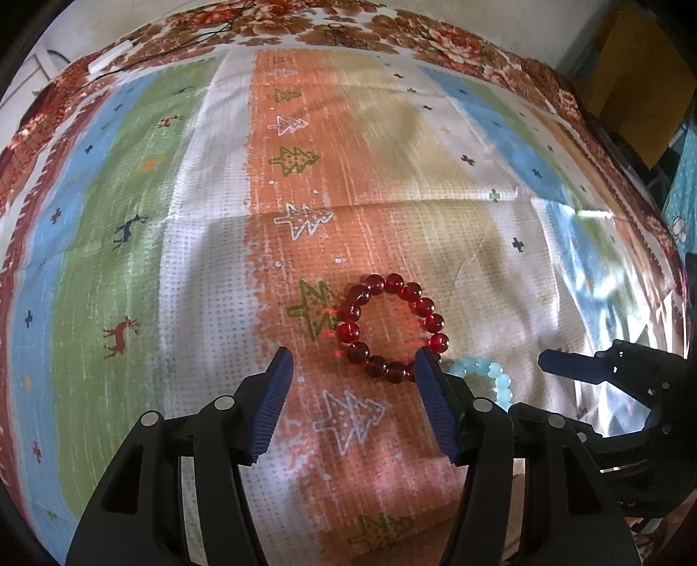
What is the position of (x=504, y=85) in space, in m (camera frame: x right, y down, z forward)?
(0.455, -0.609, 0.534)

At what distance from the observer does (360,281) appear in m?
0.179

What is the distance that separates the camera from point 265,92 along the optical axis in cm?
25.8

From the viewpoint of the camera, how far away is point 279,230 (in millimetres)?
182

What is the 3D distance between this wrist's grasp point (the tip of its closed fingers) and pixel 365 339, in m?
0.034

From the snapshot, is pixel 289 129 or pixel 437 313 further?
pixel 289 129

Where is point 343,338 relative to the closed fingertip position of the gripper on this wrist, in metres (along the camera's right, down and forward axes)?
(-0.005, -0.005, 0.028)

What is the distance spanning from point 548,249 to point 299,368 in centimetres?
27.4

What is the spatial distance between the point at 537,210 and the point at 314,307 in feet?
0.901

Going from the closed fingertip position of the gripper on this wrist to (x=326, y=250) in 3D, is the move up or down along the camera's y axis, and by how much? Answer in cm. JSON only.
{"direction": "up", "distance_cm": 6.0}

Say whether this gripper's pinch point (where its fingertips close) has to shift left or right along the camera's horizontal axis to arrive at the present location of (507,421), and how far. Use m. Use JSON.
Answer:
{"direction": "right", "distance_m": 0.048}

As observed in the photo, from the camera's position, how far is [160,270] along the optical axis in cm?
14.9

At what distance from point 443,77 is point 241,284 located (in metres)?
0.558

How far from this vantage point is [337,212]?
19.8 centimetres

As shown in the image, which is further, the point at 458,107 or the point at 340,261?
the point at 458,107

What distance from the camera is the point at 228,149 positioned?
0.679ft

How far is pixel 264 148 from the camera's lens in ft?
0.706

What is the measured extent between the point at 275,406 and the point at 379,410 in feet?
0.249

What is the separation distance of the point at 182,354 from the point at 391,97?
1.244ft

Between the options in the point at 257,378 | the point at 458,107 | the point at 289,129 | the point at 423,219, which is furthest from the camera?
the point at 458,107

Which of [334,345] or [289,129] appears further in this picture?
[289,129]

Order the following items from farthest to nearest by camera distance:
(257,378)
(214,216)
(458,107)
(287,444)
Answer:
(458,107) > (214,216) > (287,444) > (257,378)

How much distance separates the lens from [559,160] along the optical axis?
38.1 centimetres

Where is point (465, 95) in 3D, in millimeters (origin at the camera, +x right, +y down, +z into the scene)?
(214, -368, 380)

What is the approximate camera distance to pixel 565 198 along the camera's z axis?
0.295 meters

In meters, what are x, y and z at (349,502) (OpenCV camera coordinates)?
(-0.002, 0.124, 0.118)

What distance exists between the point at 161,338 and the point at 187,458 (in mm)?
75
